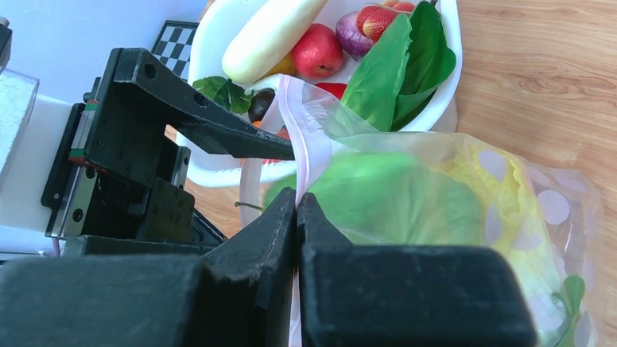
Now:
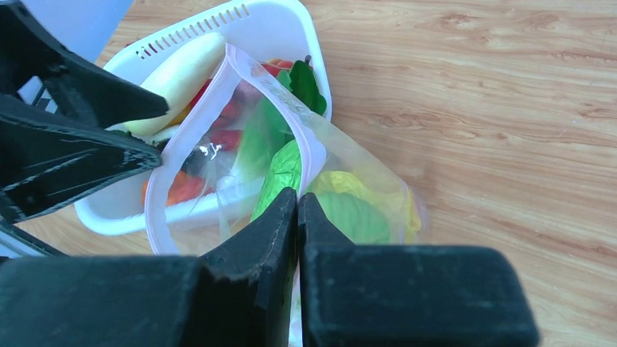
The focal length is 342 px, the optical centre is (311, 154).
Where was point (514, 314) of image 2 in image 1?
on the gripper
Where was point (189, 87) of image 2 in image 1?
[291, 33]
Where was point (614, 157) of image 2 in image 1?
out of view
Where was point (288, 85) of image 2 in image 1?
[406, 34]
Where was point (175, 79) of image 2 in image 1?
[276, 24]
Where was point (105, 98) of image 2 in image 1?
moved
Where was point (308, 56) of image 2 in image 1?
out of view
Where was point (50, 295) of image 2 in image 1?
on the gripper
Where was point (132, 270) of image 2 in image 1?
on the gripper
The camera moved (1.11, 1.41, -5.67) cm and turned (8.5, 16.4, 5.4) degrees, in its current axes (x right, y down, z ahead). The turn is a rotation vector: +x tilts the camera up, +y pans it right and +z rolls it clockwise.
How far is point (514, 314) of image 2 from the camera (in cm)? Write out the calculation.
Match in image 1: it moves with the camera, so can't triangulate
Depth by eye ≈ 3.0 cm
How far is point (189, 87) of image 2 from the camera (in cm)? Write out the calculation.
Match in image 1: (291, 33)
Lens distortion: small
Without the rotation = (291, 33) rotated by (-8.5, -16.4, -5.4) degrees = (182, 89)
Shift in x = 182 - 189 = -7 px, too small to triangulate
Depth by eye ≈ 48.8 cm
